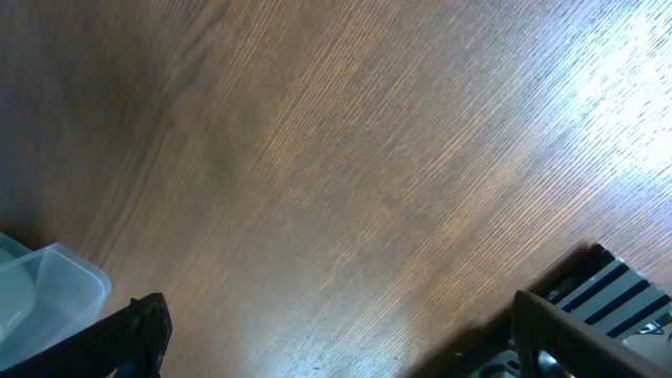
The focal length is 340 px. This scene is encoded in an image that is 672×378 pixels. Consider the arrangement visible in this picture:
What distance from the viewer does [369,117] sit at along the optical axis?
0.251 m

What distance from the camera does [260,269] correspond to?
31.3 cm

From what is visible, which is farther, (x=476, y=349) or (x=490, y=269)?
(x=476, y=349)

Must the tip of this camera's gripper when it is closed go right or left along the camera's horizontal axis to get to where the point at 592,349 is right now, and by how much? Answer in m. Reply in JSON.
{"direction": "right", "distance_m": 0.050}

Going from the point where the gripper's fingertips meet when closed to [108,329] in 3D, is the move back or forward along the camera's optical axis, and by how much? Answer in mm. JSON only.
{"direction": "back", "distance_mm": 23}

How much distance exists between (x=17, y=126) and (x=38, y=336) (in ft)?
0.772

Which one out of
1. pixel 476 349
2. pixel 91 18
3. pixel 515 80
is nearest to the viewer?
pixel 515 80

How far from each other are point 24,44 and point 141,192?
0.146m

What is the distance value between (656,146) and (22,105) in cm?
49.4

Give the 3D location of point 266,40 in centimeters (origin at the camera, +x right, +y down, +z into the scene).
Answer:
(-4.8, -10.5, 24.3)

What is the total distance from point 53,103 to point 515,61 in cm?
36.6

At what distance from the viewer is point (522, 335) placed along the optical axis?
8.9 centimetres

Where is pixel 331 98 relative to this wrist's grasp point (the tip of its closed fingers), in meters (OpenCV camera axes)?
(-0.001, -0.100, 0.155)

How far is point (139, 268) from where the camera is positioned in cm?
33.7

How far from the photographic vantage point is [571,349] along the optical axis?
0.232 feet

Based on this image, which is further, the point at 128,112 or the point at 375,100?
the point at 128,112

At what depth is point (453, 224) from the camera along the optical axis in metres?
0.269

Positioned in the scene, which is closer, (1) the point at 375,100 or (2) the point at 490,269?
(1) the point at 375,100

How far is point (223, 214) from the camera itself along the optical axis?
0.983 ft

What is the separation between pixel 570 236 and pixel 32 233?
496 mm

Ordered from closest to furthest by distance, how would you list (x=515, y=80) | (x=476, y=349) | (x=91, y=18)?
(x=515, y=80) → (x=91, y=18) → (x=476, y=349)

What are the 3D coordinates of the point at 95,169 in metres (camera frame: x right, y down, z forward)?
(-0.215, -0.016, 0.305)

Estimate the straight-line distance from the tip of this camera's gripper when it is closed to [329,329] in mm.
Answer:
250

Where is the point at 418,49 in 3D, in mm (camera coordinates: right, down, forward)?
(58, -93, 230)

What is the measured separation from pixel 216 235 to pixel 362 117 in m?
0.169

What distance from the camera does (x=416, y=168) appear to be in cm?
25.8

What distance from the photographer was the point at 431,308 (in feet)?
0.977
